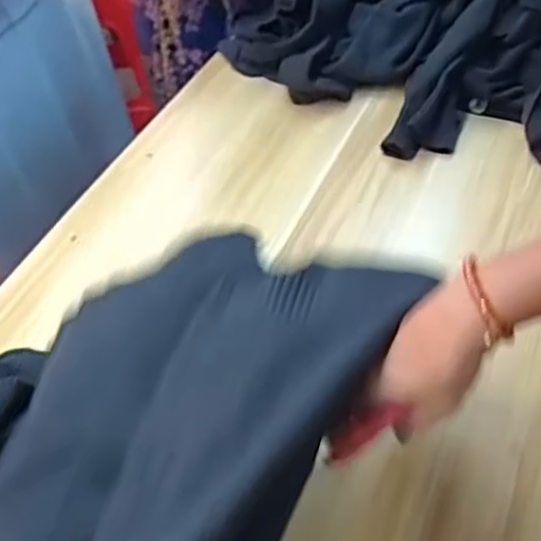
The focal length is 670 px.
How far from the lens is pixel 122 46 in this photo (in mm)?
2132

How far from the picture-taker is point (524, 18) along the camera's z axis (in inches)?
37.38

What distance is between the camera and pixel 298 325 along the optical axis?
485 mm

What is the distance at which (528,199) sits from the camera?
881 mm

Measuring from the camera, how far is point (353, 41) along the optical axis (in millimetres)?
1091

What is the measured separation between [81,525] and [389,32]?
0.89 meters

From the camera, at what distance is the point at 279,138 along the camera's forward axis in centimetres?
108.0

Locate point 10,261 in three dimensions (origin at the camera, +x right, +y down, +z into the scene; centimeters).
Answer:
(-54.0, -1.3, 158.4)

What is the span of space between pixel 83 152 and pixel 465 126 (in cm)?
105.2

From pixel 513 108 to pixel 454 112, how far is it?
88mm

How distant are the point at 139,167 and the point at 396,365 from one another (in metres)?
0.70

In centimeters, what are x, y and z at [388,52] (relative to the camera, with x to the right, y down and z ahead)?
(19.2, -34.2, 107.2)

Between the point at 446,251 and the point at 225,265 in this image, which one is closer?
the point at 225,265

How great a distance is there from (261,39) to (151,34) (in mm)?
331

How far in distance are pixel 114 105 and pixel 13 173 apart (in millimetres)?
368

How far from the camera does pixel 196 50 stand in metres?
1.30

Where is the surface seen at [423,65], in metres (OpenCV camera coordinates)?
(0.242, -0.317, 1.044)

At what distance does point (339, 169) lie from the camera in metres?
1.04

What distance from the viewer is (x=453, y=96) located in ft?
3.30
